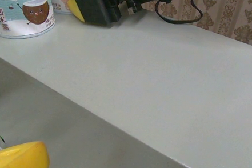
Compared with the fingertips, the teal-labelled tin at 18,2 sits off to the side by 15 cm to the left.
Along the tool axis, the teal-labelled tin at 18,2 sits beyond the tool tip by 18 cm.
